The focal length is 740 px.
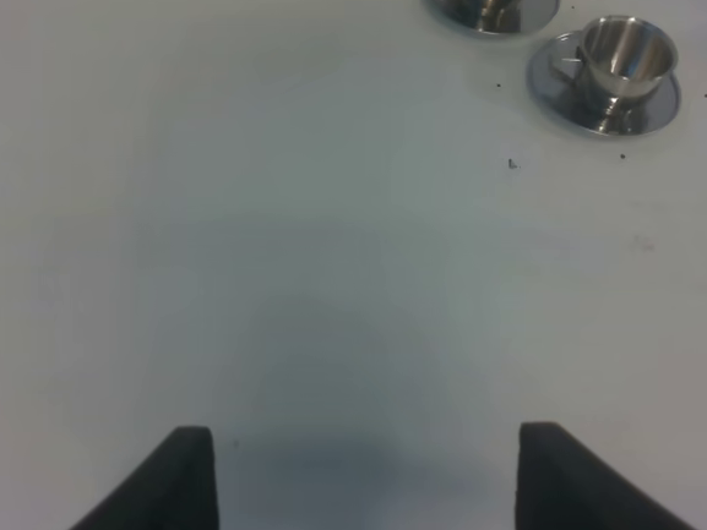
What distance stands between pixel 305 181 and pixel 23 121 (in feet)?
0.61

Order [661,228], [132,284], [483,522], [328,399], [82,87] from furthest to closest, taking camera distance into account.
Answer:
[82,87]
[661,228]
[132,284]
[328,399]
[483,522]

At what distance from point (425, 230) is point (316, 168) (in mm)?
82

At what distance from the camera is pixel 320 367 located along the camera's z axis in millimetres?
397

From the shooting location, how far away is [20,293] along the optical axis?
414mm

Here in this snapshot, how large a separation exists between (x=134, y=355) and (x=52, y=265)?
0.08m

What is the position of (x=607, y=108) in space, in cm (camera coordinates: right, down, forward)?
(16.6, -10.3, 48.9)

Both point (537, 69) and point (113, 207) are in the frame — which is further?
point (537, 69)

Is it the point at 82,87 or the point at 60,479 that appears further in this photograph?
the point at 82,87

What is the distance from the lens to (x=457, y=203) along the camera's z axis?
0.46 meters

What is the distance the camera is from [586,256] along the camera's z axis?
1.459ft

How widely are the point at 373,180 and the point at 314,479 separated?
19.3 cm

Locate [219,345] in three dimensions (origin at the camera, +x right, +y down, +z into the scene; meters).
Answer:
(-0.072, 0.044, 0.402)

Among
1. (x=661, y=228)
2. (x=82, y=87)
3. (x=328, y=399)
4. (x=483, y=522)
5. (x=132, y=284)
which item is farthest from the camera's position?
(x=82, y=87)

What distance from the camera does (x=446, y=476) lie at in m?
0.37

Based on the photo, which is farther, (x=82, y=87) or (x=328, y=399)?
(x=82, y=87)

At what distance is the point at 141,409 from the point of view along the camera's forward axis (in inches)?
14.97

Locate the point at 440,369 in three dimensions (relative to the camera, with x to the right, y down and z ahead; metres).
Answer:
(0.047, 0.056, 0.399)

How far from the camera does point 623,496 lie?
9.6 cm

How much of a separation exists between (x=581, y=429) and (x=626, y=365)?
0.05 meters

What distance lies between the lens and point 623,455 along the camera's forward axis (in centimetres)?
37.7

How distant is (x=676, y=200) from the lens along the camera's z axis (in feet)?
1.55

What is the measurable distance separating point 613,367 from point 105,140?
13.21 inches
